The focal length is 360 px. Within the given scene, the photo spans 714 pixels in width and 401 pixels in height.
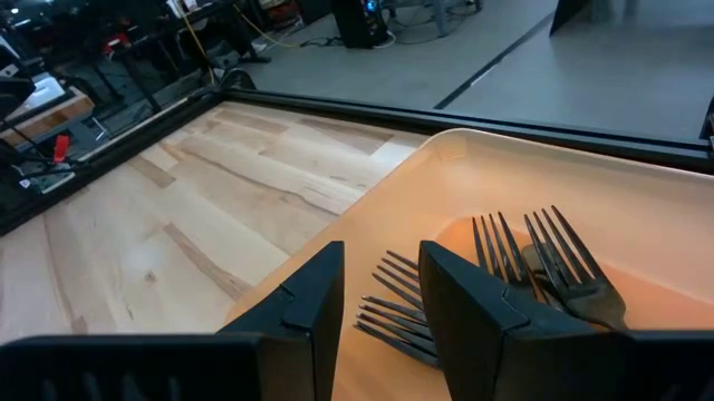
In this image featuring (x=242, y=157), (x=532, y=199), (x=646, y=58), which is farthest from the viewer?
(x=646, y=58)

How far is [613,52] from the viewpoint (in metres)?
2.078

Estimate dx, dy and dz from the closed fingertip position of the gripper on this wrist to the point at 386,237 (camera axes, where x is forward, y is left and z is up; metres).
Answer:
(0.118, -0.009, -0.006)

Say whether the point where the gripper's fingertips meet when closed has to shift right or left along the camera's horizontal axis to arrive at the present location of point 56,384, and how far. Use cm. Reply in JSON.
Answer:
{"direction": "left", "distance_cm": 3.9}

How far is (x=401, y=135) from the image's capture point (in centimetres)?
38.5

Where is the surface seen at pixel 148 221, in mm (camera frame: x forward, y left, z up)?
(425, 243, -27)

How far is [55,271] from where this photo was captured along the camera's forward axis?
403mm

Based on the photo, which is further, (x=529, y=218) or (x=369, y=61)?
(x=369, y=61)

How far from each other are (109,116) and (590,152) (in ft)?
14.640

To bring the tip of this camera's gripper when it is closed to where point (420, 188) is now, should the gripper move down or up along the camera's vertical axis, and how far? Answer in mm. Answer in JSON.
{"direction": "up", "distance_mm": 25}

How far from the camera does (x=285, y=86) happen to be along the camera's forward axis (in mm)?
3532

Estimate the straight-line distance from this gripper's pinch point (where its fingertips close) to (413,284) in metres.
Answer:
0.126

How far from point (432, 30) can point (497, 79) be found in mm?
1361

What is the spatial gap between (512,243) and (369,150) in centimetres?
19.8

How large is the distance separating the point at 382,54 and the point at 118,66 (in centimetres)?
272.5

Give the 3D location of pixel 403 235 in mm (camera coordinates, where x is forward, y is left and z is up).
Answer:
(237, -31, -24)

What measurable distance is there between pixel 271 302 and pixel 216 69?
16.730 ft

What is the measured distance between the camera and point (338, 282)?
0.278 feet

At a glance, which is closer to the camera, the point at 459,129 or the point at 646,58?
the point at 459,129

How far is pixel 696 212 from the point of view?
15.9 centimetres

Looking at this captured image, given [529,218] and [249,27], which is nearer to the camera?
[529,218]

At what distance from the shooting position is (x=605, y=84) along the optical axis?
1.872m

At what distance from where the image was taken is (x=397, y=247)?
23.6 cm

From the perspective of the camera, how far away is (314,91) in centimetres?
316.3

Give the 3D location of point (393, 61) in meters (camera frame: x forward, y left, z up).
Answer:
(3.093, -0.324, 1.163)

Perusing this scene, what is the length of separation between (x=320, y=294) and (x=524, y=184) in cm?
18.3

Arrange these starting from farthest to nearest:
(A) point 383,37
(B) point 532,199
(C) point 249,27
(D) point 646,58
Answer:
(C) point 249,27 > (A) point 383,37 > (D) point 646,58 > (B) point 532,199
